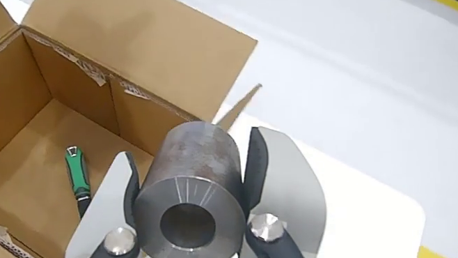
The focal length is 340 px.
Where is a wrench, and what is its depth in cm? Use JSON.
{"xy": [76, 175], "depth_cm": 50.6}
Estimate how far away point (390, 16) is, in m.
1.76
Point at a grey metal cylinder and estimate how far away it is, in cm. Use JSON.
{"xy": [190, 199], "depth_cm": 10.6}
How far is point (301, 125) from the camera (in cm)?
138.8
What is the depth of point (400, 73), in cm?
157.8
